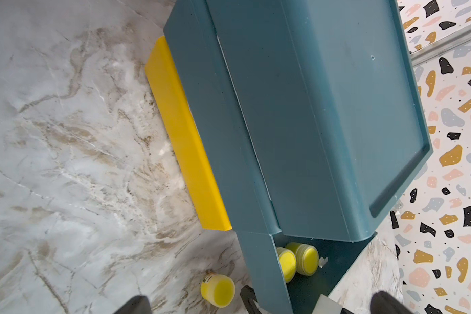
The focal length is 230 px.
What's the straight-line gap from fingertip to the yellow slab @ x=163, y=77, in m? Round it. The fingertips are 0.22 metres from the yellow slab @ x=163, y=77.
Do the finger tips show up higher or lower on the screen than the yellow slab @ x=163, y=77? The finger tips are lower in the picture.
